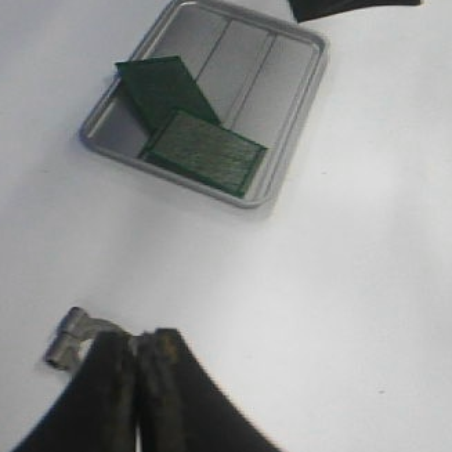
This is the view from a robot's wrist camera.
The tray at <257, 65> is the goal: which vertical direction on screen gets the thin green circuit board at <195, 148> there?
Up.
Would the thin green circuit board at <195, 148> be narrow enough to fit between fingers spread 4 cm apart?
No.
